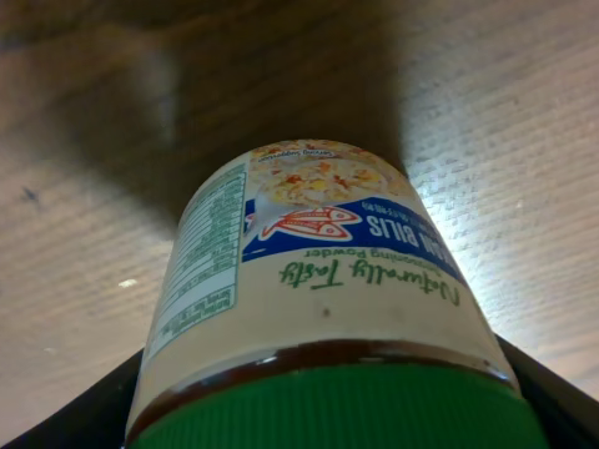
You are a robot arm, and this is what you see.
measured depth of point x=320, y=167	8.6 centimetres
the green lid at pixel x=331, y=412 distance from lens	4.9 centimetres
point x=373, y=284 camera distance	6.3 centimetres
less depth (point x=157, y=125 vs the blue-and-red label at pixel x=337, y=231)	the blue-and-red label at pixel x=337, y=231
point x=477, y=341 z distance from camera	6.3 centimetres
farther one between point x=92, y=346 and point x=307, y=126	point x=92, y=346
